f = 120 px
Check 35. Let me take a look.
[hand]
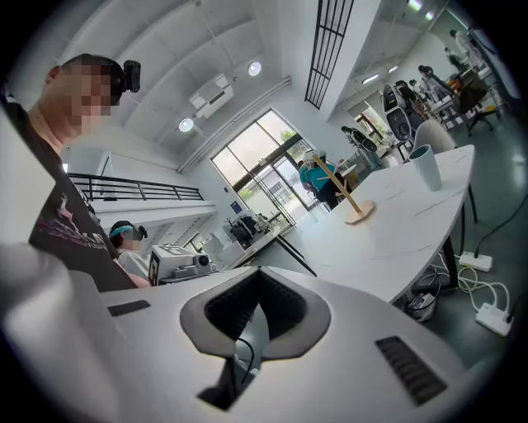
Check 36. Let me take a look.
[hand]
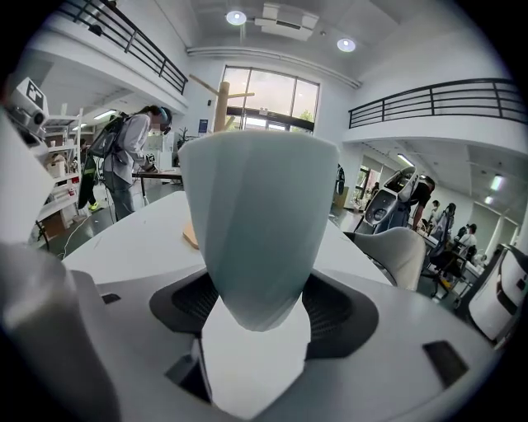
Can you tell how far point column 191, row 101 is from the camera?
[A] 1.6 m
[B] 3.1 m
B

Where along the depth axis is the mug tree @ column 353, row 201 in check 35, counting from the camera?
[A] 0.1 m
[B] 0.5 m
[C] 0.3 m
B

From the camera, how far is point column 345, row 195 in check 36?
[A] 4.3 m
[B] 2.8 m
A

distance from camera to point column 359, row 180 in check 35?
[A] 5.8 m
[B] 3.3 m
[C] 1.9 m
B

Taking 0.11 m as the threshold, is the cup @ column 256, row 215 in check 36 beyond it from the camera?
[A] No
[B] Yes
A

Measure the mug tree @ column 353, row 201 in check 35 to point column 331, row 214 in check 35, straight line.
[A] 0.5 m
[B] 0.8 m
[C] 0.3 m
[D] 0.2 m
C

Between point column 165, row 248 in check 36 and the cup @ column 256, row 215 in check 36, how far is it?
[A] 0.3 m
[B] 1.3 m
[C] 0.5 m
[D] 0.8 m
A

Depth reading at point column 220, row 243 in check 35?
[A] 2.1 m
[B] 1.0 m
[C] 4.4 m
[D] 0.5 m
C

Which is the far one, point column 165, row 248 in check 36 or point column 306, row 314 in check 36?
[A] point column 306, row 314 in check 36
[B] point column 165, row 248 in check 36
B

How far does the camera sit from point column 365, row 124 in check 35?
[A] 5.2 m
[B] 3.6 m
B

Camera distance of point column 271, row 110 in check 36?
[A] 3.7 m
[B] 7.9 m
A

